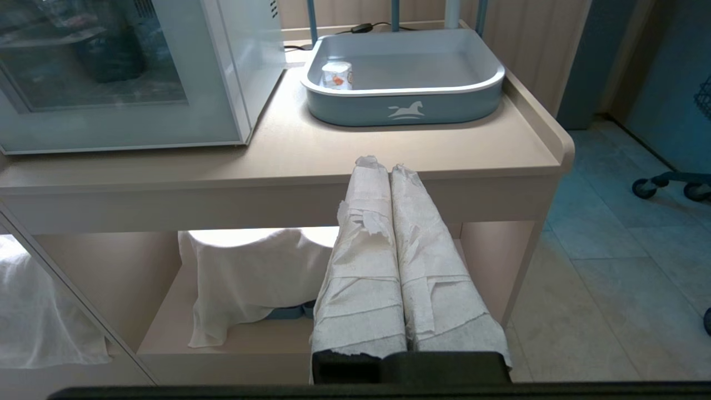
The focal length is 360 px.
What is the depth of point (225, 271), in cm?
78.5
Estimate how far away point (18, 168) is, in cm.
55.0
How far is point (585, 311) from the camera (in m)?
1.31
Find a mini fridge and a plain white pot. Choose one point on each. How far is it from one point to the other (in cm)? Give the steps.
Mini fridge: at (125, 75), depth: about 48.1 cm
Plain white pot: at (337, 74), depth: about 61.2 cm
Difference in the image plane: about 28.1 cm
Depth difference = 61.2 - 48.1 = 13.1 cm
Straight-line distance = sqrt(difference in the image plane^2 + depth difference^2) = sqrt(28.1^2 + 13.1^2) = 31.0 cm
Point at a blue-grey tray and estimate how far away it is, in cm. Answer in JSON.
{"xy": [406, 105], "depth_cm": 56.3}
